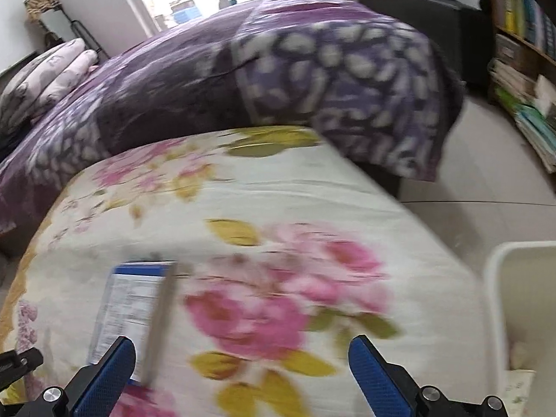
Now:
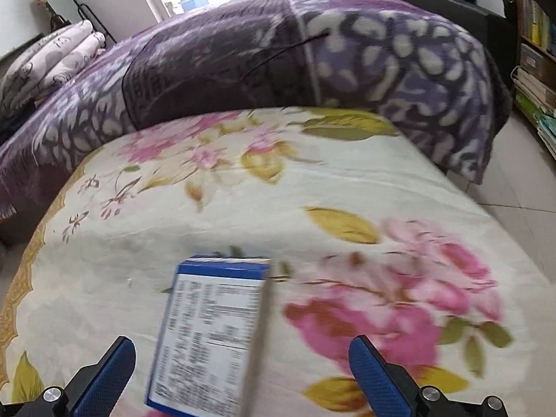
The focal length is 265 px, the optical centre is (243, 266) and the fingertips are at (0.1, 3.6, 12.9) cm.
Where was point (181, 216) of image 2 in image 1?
[125, 231]
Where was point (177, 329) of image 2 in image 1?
[108, 312]
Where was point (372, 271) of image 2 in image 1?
[250, 268]
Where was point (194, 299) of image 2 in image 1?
[121, 291]
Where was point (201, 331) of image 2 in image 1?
[122, 313]
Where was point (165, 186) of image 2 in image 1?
[119, 207]
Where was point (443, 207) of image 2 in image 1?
[344, 207]
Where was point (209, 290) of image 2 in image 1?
[130, 284]
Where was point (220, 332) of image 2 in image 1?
[133, 314]
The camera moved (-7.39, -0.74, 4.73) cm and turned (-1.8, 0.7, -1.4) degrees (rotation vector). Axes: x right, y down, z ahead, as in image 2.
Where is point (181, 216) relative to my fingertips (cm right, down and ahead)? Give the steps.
Match in image 1: (125, 231)
Lens distortion: too large to triangulate
Depth by eye: about 19.8 cm
Right of the camera: about -4.8 cm
Down from the camera: about -3.9 cm
From the fingertips = (right, down, depth) - fingertips = (-4.8, -3.9, 19.8) - (0.1, 3.6, 12.9) = (-4.9, -7.5, 6.9) cm
Would the fingertips close on that exact spot? no
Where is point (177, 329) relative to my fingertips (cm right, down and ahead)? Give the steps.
Match in image 1: (108, 312)
Lens distortion: too large to triangulate
Depth by eye: about 14.6 cm
Right of the camera: about -3.8 cm
Down from the camera: about 3.6 cm
From the fingertips = (right, down, depth) - fingertips = (-3.8, 3.6, 14.6) - (0.1, 3.6, 12.9) = (-3.9, 0.0, 1.7) cm
Would the fingertips close on that exact spot? no
